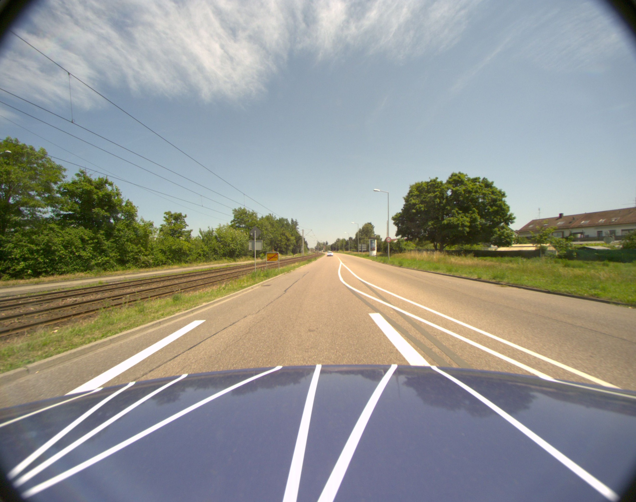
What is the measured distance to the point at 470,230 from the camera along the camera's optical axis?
1604 inches

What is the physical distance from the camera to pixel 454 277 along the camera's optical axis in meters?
12.9

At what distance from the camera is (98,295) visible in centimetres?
975

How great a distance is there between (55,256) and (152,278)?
22.6 ft

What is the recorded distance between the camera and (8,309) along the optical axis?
7207mm

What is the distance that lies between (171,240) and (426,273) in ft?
90.5

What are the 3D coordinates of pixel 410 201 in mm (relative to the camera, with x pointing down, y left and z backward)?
(-8929, -15495, -38010)

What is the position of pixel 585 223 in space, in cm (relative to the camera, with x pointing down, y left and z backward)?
(-693, -6177, -5188)

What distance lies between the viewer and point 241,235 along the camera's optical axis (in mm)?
43824

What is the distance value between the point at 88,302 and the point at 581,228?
83.0m

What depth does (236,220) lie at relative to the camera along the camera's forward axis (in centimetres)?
5139

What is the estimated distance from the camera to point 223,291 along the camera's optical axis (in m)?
9.58

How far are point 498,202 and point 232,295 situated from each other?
4068cm

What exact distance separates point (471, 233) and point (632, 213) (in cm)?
4055

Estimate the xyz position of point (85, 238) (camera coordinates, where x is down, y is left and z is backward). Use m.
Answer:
(-1.17, 17.92, -17.13)

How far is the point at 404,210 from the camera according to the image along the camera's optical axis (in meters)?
40.6

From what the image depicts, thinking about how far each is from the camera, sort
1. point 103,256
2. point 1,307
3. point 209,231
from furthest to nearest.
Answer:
point 209,231 → point 103,256 → point 1,307

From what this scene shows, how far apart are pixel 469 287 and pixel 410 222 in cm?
3217

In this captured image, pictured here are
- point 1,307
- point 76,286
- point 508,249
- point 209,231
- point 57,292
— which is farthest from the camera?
point 508,249

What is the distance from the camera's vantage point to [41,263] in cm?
1484

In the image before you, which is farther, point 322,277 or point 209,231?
point 209,231

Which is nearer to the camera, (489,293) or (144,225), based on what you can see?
(489,293)

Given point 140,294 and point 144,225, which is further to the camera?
point 144,225
